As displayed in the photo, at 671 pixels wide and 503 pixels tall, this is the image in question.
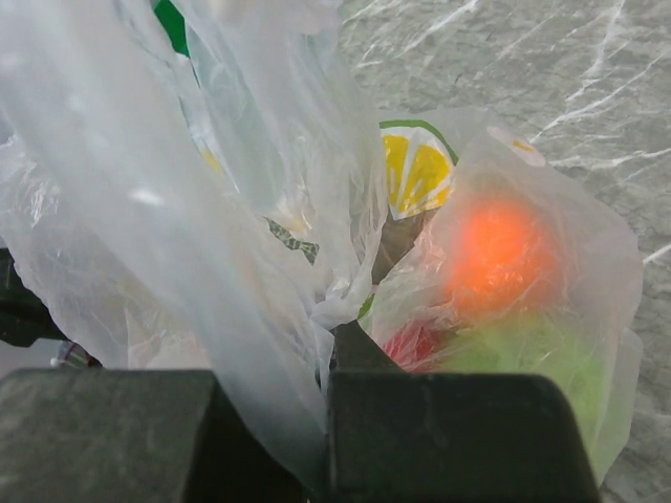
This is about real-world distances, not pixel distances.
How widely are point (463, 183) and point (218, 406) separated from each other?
6.91 inches

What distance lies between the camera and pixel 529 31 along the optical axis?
307 millimetres

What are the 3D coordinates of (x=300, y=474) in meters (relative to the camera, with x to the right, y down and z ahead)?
(-0.007, 0.037, 0.067)

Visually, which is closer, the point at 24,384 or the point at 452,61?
the point at 24,384

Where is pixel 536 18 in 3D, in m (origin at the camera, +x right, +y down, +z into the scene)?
(0.146, -0.175, 0.308)

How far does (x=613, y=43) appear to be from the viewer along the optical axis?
0.270 metres

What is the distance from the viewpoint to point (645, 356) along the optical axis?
21.1cm

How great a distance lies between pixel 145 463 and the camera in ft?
0.098

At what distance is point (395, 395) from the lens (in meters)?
0.033

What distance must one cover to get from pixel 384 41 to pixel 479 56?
0.345 ft

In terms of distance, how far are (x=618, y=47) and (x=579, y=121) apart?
0.181 feet

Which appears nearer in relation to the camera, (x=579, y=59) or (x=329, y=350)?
(x=329, y=350)

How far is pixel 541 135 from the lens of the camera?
0.278 meters

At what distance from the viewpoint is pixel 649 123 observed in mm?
244

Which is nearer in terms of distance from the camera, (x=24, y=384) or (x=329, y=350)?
(x=24, y=384)

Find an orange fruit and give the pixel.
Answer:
[493, 252]

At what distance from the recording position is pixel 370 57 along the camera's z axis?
39.4 centimetres
